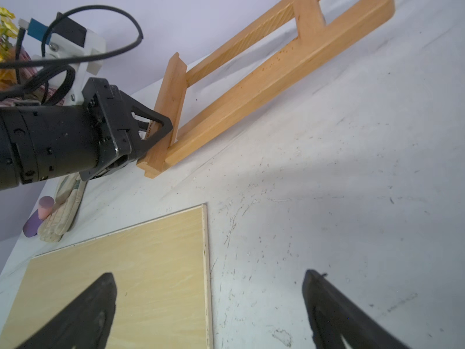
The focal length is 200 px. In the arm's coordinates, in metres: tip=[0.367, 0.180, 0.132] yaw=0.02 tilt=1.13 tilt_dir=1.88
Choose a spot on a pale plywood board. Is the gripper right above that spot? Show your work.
Pale plywood board: pixel (154, 255)
Where the gripper would land: (272, 296)
Gap right in the picture ≈ -0.150 m
Gap up in the picture ≈ 0.046 m
Picture right, in the arm's axes = (cos(yaw), sin(yaw)) = (cos(0.02), sin(0.02)) = (1.000, 0.020)
Picture up, in the arm's axes = (-sin(yaw), cos(yaw)) = (-0.020, 1.000)
Move = gap right × picture right + gap up × picture up = -0.150 × (1.000, 0.020) + 0.046 × (-0.020, 1.000) = (-0.151, 0.043) m
Target = tip + move = (0.367, 0.180) + (-0.151, 0.043) = (0.216, 0.223) m
Distance to move = √((-0.151)² + 0.043²) = 0.157 m
Lined up (within 0.02 m)? 0.157 ≥ 0.02, so no
